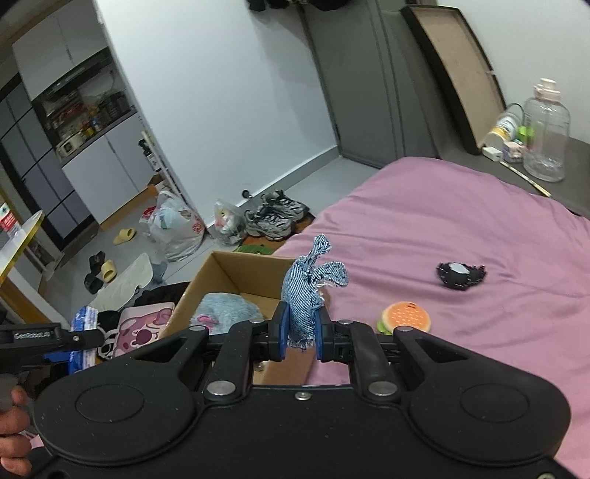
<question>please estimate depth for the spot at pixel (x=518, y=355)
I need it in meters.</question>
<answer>From the viewpoint of this photo, the spot at pixel (x=518, y=355) is 0.214 m away.</answer>
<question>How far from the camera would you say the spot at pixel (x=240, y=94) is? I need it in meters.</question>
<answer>The spot at pixel (x=240, y=94) lies at roughly 1.121 m from the camera.</answer>
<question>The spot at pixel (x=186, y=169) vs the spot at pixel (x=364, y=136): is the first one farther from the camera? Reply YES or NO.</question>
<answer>NO</answer>
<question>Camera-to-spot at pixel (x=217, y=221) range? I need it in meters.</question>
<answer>Relative to the camera, the spot at pixel (x=217, y=221) sits at a depth of 1.241 m.</answer>
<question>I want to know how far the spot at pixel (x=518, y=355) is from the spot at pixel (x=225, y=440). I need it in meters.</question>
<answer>Measured in 3D, the distance from the spot at pixel (x=518, y=355) to the spot at pixel (x=225, y=440) is 0.318 m.</answer>
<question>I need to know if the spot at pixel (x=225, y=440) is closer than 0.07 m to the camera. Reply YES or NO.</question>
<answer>YES</answer>
